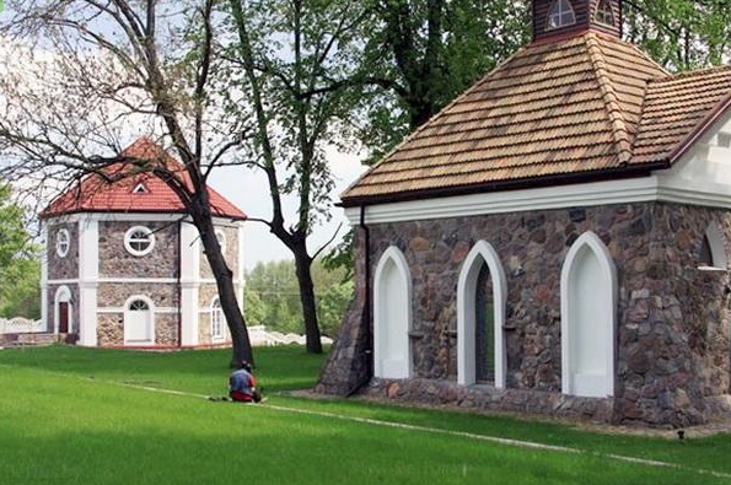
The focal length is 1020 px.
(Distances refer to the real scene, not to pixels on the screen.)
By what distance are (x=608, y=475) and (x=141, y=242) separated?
3846 centimetres

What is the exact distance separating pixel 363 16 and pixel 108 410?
1555cm

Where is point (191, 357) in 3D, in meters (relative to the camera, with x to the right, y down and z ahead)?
(-6.01, 3.98, 35.41)

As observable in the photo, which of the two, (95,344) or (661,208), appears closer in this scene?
(661,208)

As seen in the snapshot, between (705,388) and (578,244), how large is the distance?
3.03 metres

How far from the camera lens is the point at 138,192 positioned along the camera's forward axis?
47.5m

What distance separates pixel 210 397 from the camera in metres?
20.0

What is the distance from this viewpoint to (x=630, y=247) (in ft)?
52.0

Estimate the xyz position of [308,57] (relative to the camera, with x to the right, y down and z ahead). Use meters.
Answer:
(-1.71, -5.63, 31.13)

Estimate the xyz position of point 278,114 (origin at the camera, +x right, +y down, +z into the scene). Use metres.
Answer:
(-2.62, -3.85, 30.88)

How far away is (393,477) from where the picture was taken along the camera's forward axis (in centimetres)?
1064

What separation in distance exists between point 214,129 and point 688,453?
17.9 meters

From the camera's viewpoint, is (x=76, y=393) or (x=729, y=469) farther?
(x=76, y=393)

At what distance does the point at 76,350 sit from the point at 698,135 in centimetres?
2903

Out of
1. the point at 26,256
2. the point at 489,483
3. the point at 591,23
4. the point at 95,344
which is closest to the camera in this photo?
the point at 489,483

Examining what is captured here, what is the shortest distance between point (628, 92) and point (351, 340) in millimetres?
7215

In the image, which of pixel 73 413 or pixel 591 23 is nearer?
pixel 73 413

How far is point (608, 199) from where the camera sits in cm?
1614

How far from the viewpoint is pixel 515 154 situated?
17903 millimetres

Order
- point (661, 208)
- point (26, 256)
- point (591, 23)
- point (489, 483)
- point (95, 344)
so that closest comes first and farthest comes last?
point (489, 483) < point (661, 208) < point (591, 23) < point (95, 344) < point (26, 256)

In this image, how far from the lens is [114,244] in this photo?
153 ft

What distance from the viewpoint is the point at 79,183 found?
2642 centimetres

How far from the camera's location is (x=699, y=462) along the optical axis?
1209 centimetres
